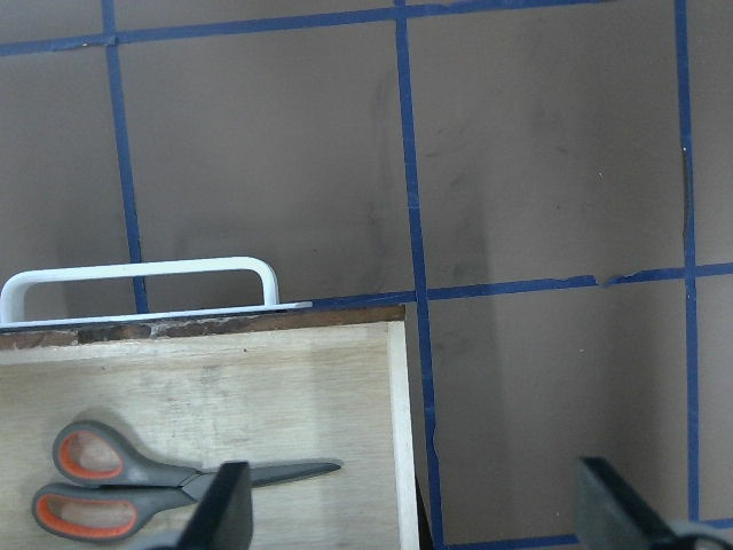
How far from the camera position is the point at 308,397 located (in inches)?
14.03

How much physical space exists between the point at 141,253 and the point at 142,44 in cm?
17.7

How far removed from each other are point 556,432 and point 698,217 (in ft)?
0.751

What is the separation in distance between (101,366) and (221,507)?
0.919 feet

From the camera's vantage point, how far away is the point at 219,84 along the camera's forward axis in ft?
1.469

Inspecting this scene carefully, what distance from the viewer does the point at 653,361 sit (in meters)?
0.476

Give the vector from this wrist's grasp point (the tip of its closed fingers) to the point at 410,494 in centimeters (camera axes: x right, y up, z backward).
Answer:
(1.3, -8.4, -18.2)

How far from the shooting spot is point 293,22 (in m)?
0.444

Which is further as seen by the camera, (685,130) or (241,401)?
(685,130)

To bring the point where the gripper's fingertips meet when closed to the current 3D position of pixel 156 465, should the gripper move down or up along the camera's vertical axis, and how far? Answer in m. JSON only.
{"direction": "down", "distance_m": 0.068}

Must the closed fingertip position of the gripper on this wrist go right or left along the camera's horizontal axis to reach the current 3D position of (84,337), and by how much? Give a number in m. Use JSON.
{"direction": "left", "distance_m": 0.171}

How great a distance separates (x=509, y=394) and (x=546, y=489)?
3.84 inches

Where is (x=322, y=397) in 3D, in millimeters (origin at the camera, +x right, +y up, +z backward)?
(-34, -84, -357)

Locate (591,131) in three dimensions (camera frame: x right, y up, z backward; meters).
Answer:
(0.188, 0.121, -0.456)

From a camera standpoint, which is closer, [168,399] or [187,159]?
[168,399]

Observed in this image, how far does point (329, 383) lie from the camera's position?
14.05 inches

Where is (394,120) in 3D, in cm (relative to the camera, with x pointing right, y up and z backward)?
(1.8, 12.9, -45.3)

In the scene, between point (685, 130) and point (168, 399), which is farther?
point (685, 130)

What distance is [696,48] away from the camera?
45.1 centimetres

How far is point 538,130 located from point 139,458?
1.313 ft

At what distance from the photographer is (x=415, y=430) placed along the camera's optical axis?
0.479 metres

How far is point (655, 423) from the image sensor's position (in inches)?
18.96

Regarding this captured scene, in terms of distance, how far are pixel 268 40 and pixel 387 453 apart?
13.51 inches

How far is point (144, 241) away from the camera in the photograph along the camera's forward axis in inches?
18.08

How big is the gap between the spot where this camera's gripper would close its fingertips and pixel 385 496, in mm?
217
